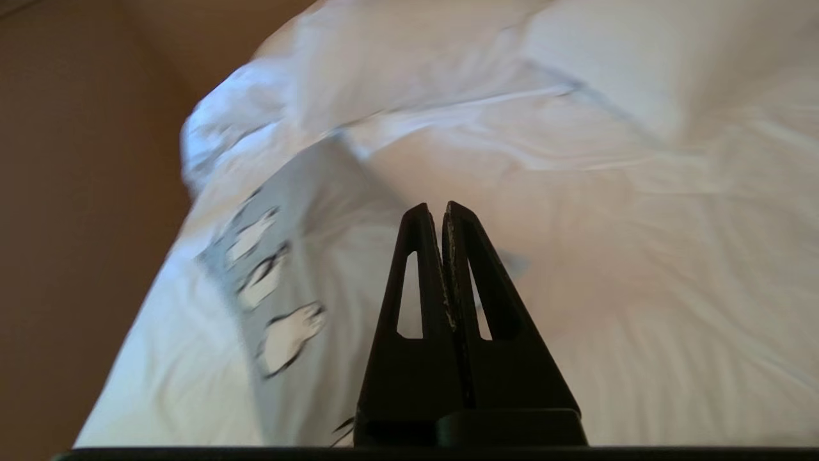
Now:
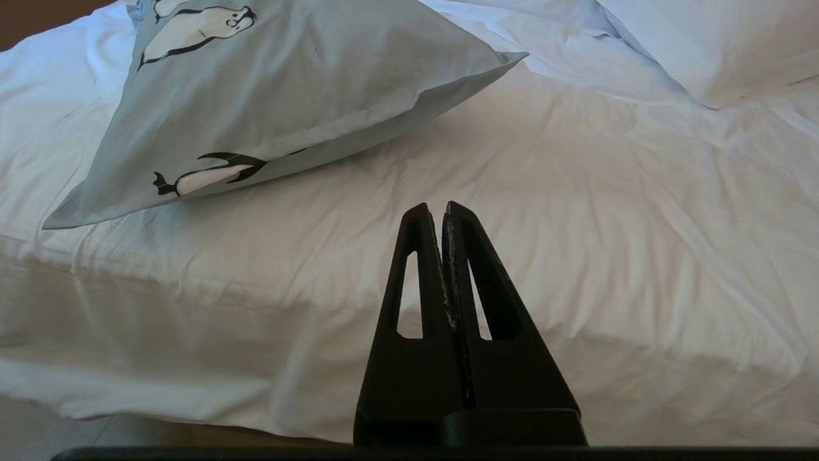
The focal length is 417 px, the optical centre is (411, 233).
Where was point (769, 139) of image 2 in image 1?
[757, 166]
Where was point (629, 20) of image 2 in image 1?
[588, 79]
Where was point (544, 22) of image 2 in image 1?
[514, 97]
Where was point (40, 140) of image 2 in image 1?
[204, 420]
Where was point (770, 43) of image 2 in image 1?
[722, 65]
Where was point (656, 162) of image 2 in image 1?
[664, 243]
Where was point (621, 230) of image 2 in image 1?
[657, 339]
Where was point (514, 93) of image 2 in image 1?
[519, 206]
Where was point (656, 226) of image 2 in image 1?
[685, 323]
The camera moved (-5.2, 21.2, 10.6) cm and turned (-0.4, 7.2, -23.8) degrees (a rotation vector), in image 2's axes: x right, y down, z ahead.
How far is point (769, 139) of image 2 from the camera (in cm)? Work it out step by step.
In image 1: (757, 166)
Lens distortion: small
With the camera's turn undone = (757, 166) rotated by (0.4, -7.2, 23.8) degrees = (676, 292)
Disparity in y = 292 - 139 = 153 px
Pixels from centre = 292 - 233 = 59 px
Depth = (focal length * move down - pixels from centre * move ahead) / disparity = (417 * 21.2 - 59 * 10.6) / 153 = (8840.4 - 625.4) / 153 = 8215 / 153 = 53.7 cm
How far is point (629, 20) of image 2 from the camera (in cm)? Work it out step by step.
In image 1: (588, 79)
Lens distortion: small
With the camera's turn undone = (588, 79) rotated by (0.4, -7.2, 23.8) degrees = (575, 154)
Disparity in y = 154 - 20 = 134 px
Pixels from centre = 154 - 233 = -79 px
Depth = (focal length * move down - pixels from centre * move ahead) / disparity = (417 * 21.2 - (-79) * 10.6) / 134 = (8840.4 - (-837.4)) / 134 = 9677.8 / 134 = 72.2 cm
